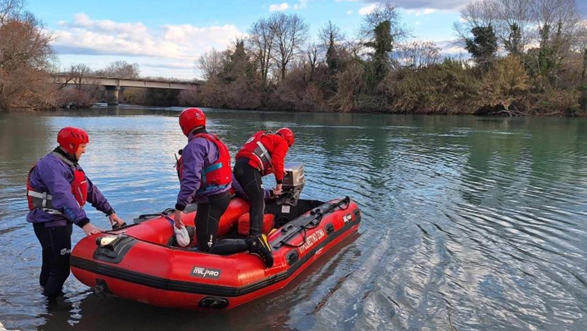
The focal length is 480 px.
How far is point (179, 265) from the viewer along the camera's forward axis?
4.27m

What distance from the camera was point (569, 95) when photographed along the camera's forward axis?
39781 mm

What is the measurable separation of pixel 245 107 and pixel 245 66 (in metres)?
5.88

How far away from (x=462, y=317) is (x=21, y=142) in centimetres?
1856

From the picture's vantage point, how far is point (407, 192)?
10299mm

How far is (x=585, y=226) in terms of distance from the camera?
777 cm

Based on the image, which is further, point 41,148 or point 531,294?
point 41,148

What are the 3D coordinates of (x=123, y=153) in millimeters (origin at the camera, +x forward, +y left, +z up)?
(15760, 5675, 398)

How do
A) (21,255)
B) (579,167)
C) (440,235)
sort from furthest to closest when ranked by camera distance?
1. (579,167)
2. (440,235)
3. (21,255)

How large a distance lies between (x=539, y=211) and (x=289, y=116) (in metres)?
34.4

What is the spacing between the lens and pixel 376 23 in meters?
49.6

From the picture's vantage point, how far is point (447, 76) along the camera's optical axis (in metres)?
45.3

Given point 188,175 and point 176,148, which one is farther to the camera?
point 176,148

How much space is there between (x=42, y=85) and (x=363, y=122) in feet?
101

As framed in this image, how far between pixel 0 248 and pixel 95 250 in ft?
9.17

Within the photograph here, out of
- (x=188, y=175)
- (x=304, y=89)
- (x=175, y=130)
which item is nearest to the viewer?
(x=188, y=175)

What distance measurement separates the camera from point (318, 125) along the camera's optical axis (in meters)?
31.2

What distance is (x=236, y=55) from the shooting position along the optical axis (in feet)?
207

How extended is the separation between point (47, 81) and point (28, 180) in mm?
47024

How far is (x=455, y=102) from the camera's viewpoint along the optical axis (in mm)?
44578

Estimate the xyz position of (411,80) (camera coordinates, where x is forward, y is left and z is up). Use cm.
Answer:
(4682, -1147, 828)

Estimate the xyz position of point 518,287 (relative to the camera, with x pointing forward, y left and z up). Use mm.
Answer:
(5445, -2509, -1360)
